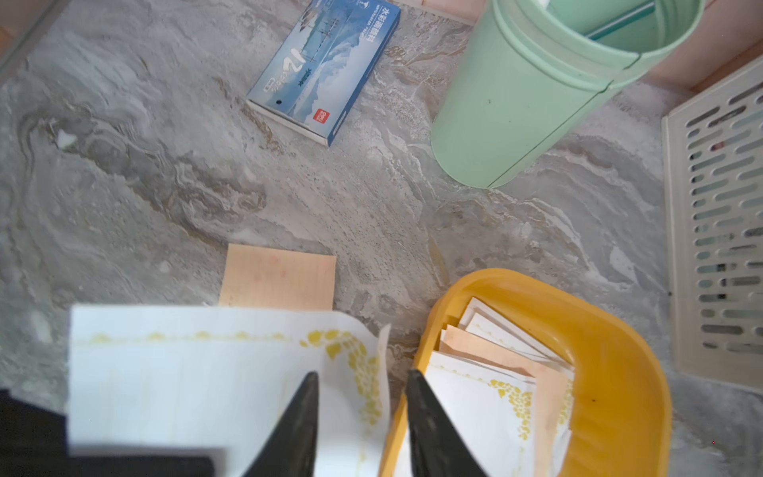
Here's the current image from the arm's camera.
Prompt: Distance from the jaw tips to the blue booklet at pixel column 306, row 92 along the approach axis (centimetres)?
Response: 26.3 centimetres.

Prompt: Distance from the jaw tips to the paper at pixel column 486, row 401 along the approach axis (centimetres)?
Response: 8.1 centimetres.

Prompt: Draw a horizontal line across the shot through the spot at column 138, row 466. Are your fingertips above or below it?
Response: Above.

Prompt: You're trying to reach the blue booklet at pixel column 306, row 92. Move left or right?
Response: Left.

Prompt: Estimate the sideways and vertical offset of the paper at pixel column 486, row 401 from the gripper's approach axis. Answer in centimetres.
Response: Right 10.1 centimetres, down 13.1 centimetres.

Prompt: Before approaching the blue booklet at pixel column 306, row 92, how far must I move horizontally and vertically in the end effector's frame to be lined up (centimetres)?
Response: Left 6.8 centimetres, up 8.9 centimetres.

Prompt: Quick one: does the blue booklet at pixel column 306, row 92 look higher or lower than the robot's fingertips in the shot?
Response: Higher.

